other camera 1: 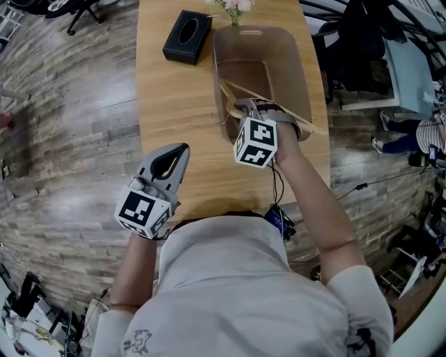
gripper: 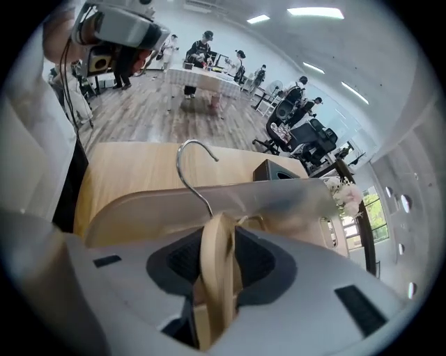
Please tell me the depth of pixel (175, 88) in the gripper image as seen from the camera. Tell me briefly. Estimated at 229cm.
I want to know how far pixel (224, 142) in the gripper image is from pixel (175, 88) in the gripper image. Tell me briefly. About 242cm apart.
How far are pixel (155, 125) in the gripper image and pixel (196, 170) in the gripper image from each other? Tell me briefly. About 160cm, straight-line.
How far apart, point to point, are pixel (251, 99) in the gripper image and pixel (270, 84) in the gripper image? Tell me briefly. About 171cm apart.
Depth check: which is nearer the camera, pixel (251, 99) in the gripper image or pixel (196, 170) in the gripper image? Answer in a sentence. The nearer one is pixel (196, 170) in the gripper image.
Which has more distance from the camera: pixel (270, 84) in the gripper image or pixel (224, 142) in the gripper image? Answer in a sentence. It would be pixel (270, 84) in the gripper image.
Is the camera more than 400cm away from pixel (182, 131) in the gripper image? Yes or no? No
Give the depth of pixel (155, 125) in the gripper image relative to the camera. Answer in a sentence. It's about 139cm away.
